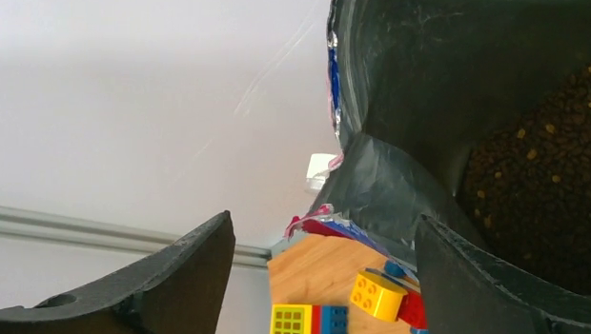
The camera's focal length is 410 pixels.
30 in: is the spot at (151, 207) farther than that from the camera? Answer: No.
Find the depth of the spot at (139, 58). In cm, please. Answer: 38.7 cm.
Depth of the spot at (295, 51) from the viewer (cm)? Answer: 39.4 cm.
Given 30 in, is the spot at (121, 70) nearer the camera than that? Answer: Yes.
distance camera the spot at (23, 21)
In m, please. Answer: 0.347 m.
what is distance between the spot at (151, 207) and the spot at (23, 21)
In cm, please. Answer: 31.2 cm.
